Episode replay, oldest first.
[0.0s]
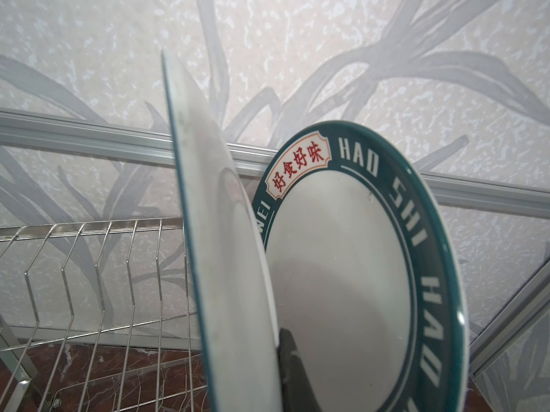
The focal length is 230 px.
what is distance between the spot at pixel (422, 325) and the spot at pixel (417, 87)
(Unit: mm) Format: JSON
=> {"value_mm": 298}
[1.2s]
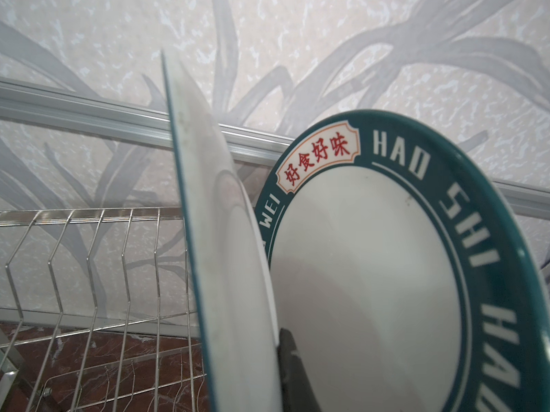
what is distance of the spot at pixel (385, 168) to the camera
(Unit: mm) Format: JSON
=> {"value_mm": 123}
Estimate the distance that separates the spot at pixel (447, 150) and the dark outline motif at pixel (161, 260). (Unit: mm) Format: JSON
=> {"value_mm": 417}
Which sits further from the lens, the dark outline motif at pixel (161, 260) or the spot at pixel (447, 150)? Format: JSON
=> {"value": "dark outline motif at pixel (161, 260)"}
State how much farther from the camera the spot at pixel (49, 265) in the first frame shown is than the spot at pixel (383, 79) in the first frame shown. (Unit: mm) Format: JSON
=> {"value_mm": 96}
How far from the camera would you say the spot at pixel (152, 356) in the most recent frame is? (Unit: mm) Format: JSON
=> {"value_mm": 408}
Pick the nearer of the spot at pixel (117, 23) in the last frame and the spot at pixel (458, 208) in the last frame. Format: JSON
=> {"value": "spot at pixel (458, 208) in the last frame"}
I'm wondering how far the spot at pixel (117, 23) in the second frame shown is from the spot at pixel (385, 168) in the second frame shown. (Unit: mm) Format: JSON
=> {"value_mm": 284}
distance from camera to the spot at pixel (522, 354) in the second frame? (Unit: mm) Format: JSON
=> {"value_mm": 69}
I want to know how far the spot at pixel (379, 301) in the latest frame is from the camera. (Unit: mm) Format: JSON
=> {"value_mm": 126}
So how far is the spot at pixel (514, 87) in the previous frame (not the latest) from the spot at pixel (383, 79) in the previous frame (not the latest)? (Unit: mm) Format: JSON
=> {"value_mm": 166}
